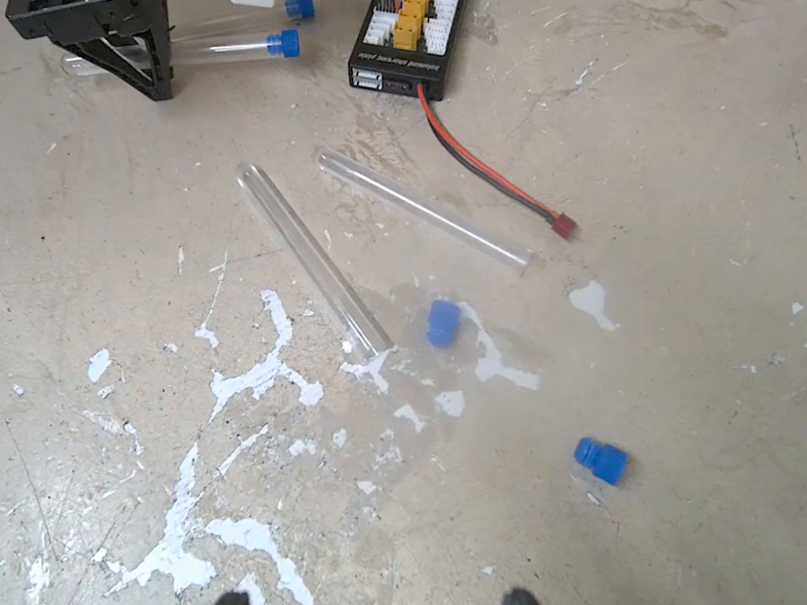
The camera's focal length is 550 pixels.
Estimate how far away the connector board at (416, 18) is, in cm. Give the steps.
Actual size ~ 6.5 cm
Edges: (369, 7), (457, 29)
Size in pixels = sqrt((457 - 369)**2 + (29 - 7)**2) = 91 px
Distance = focal length * actual size / size in pixels = 550 * 6.5 / 91 = 39.3 cm
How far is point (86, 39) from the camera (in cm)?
29.8
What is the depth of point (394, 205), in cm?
33.4
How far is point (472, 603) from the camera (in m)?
0.240
